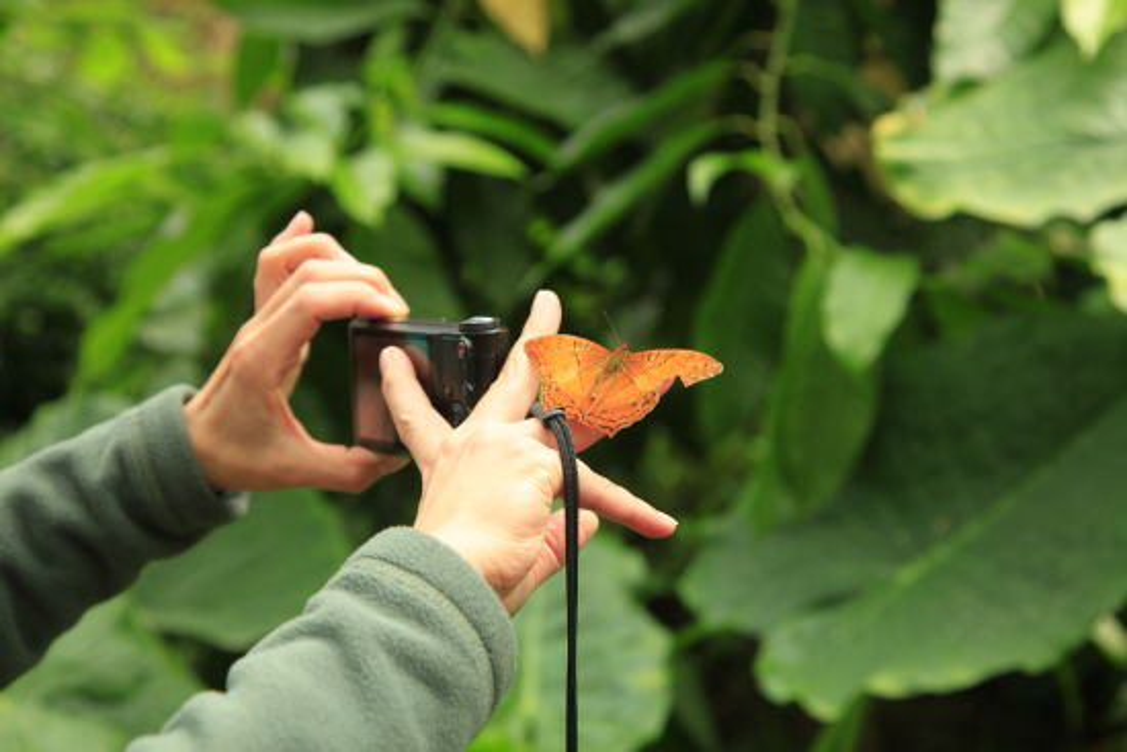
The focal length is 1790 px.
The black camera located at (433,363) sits 0.7 meters from the camera.
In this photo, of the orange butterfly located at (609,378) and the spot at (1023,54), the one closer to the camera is the orange butterfly located at (609,378).
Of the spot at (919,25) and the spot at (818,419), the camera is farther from the spot at (919,25).
